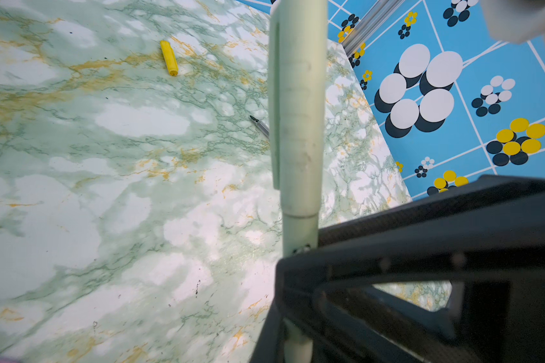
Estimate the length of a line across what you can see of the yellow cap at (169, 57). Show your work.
Real span ≈ 4.5 cm
Edge pixels: (164, 40), (175, 75)
Apparent span = √((175 − 164)² + (75 − 40)²) = 37 px
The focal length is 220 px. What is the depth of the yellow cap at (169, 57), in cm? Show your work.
Distance = focal length × real span / apparent span = 220 × 4.5 / 37 = 26.8 cm
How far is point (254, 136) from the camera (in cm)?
32.5
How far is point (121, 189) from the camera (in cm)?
20.4
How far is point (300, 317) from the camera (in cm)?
6.5
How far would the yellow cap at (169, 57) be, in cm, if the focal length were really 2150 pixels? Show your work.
Distance = focal length × real span / apparent span = 2150 × 4.5 / 37 = 261.5 cm
